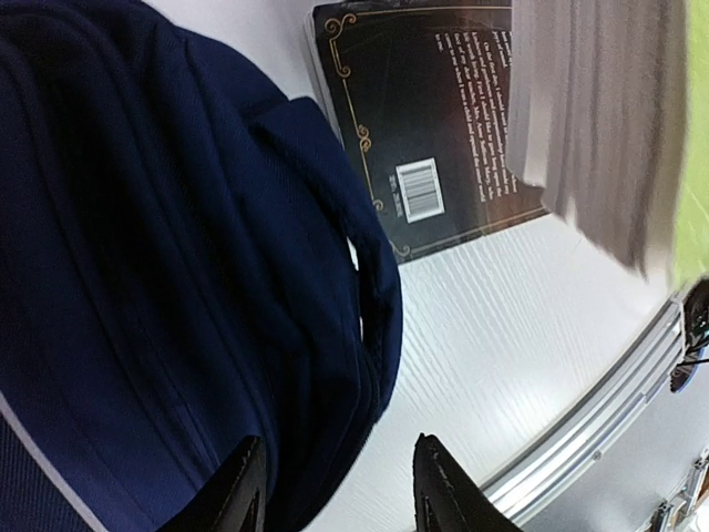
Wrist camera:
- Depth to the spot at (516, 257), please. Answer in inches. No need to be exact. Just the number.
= 9
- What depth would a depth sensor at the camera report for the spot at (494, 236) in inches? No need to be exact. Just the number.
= 9
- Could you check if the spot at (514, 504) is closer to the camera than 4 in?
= No.
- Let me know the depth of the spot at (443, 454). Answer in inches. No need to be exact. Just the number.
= 3
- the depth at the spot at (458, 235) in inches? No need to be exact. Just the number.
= 8
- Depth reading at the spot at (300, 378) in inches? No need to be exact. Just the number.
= 5
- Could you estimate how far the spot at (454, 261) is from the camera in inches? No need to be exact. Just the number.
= 9
